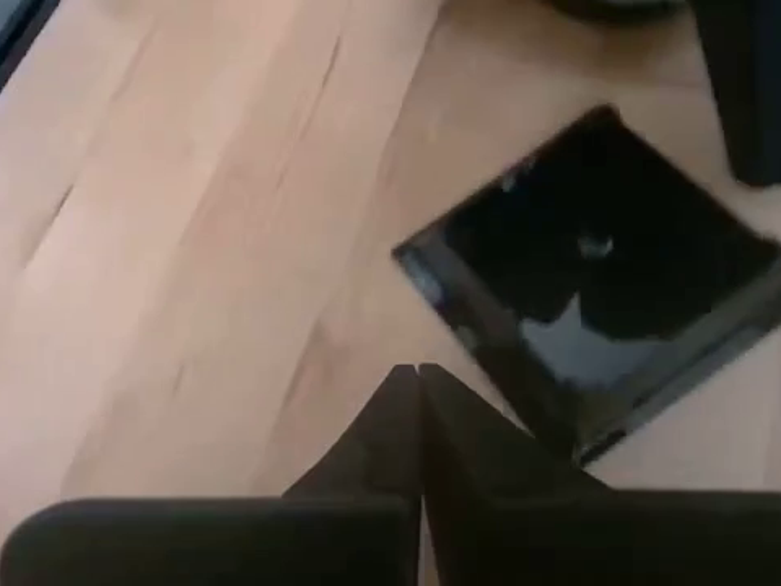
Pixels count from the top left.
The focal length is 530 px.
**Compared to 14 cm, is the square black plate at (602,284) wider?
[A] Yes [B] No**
B

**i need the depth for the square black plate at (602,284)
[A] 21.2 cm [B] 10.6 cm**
B

